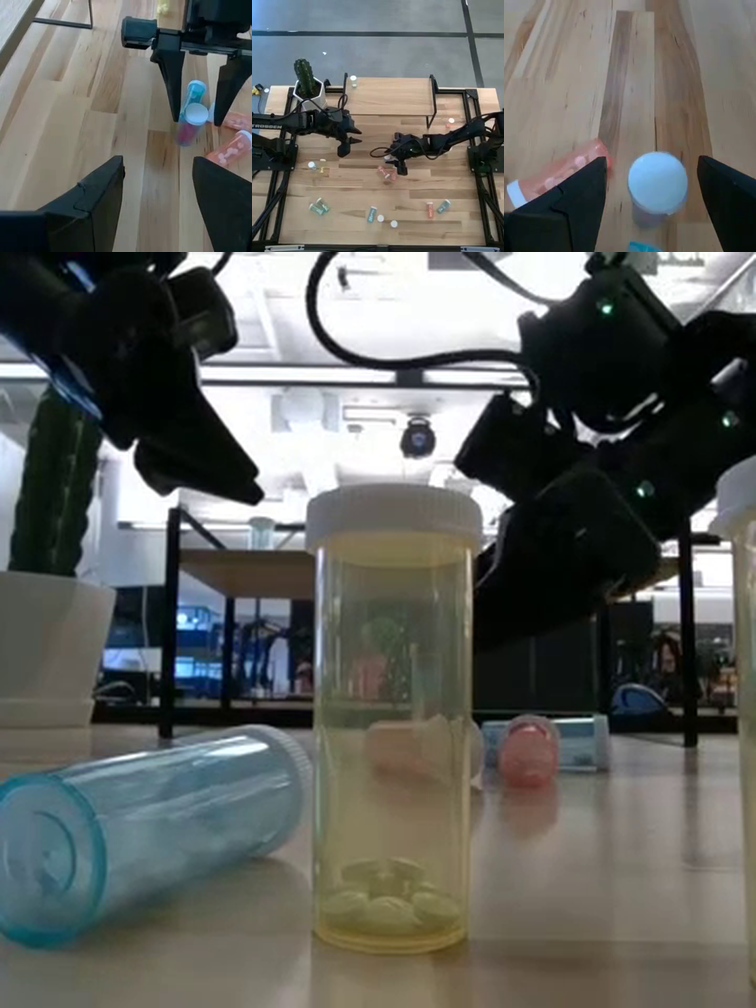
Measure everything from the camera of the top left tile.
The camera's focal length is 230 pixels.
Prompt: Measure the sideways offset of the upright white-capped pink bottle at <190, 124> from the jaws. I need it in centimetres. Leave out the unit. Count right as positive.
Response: 4.5

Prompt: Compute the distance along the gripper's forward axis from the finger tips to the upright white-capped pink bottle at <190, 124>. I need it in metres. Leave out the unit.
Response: 0.150

